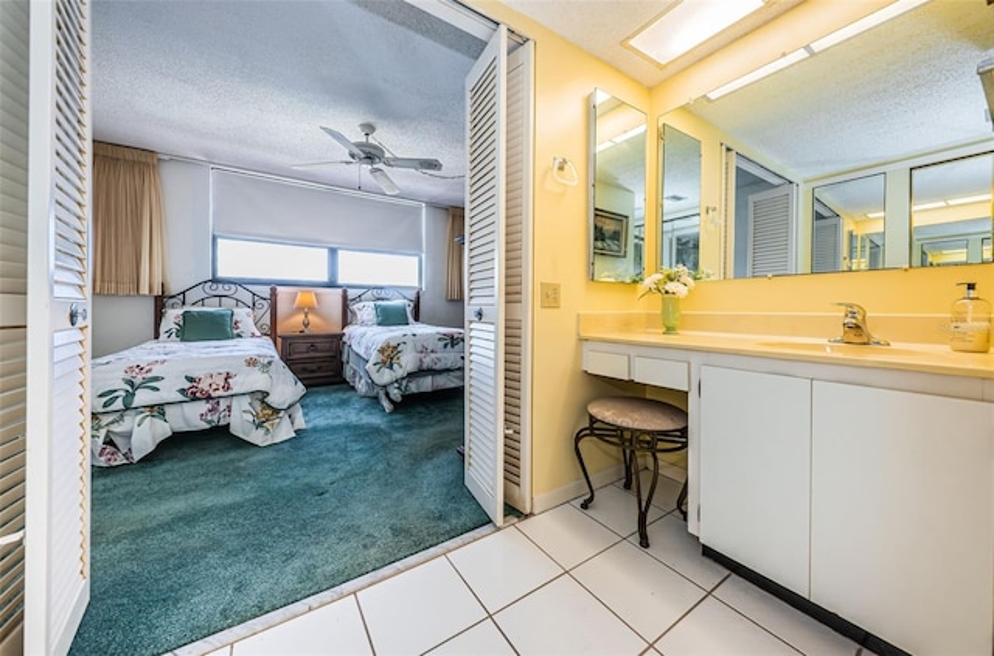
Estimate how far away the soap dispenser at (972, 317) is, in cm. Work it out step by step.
Edge pixels: (971, 281), (969, 352)
Real size ≈ 22.6 cm
Apparent size = √((971 - 969)² + (352 - 281)²) = 71 px
Focal length ≈ 350 px
Distance = focal length × real size / apparent size = 350 × 22.6 / 71 = 111.4 cm
